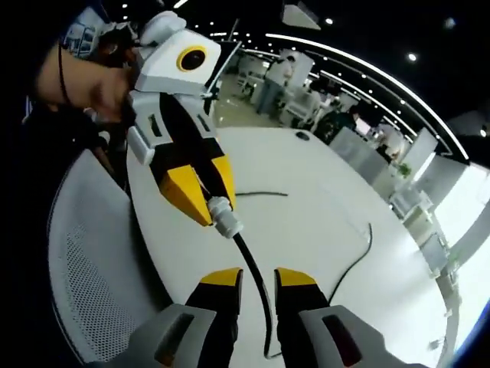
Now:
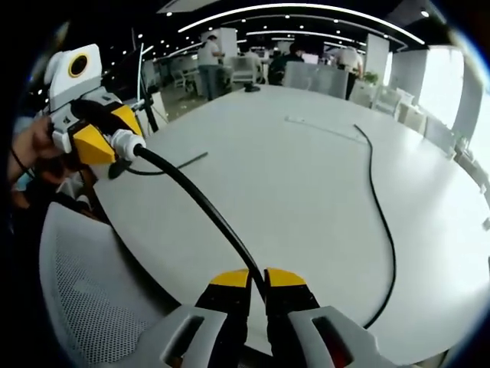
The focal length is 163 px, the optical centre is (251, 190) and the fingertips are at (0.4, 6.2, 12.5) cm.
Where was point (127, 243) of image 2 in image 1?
[141, 228]
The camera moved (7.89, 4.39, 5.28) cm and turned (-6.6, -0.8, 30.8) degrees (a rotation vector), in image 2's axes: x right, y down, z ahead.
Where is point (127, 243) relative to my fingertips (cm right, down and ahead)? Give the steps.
In image 1: (141, 228)
Lens distortion: too large to triangulate
Depth by eye ≈ 22.8 cm
Right of the camera ≈ -23.5 cm
Down from the camera ≈ 9.9 cm
Offset = (right, down, depth) - fingertips = (-23.5, 9.9, 22.8) - (0.4, 6.2, 12.5) = (-23.9, 3.7, 10.3) cm
Would the fingertips close on that exact spot? no
